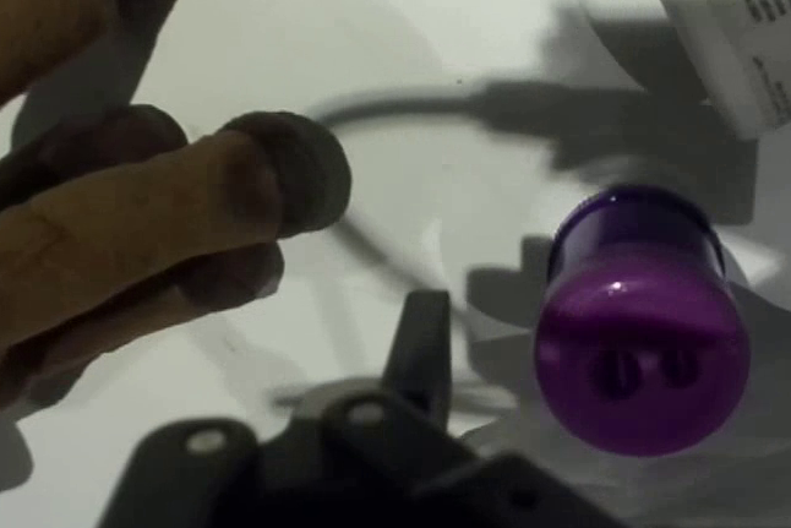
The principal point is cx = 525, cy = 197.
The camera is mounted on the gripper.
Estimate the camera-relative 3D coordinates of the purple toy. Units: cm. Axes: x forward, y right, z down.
(18.0, 2.4, 2.9)
